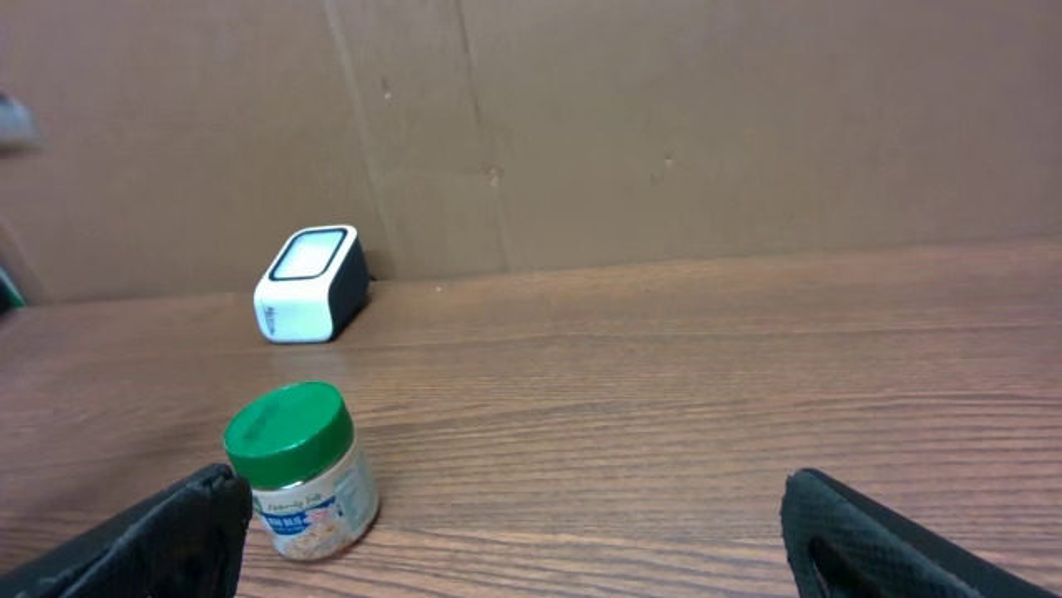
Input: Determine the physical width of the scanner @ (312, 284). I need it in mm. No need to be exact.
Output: 117
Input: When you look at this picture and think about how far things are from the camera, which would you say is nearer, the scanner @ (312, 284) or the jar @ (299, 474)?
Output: jar
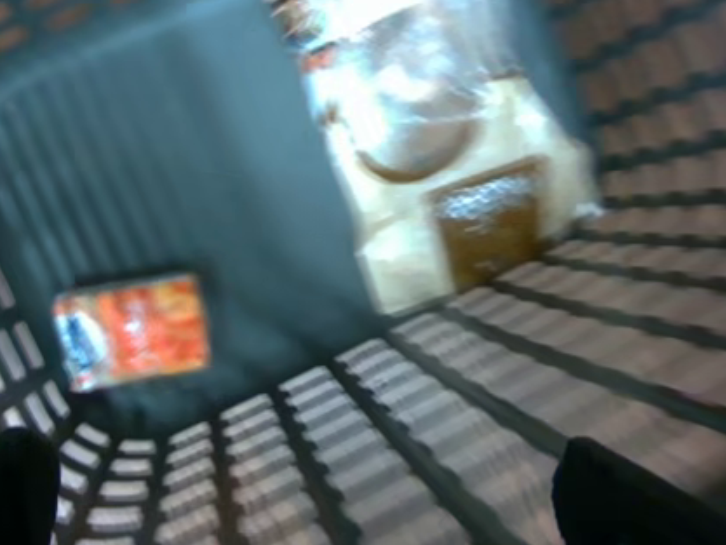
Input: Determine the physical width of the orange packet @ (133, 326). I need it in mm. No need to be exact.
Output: 52
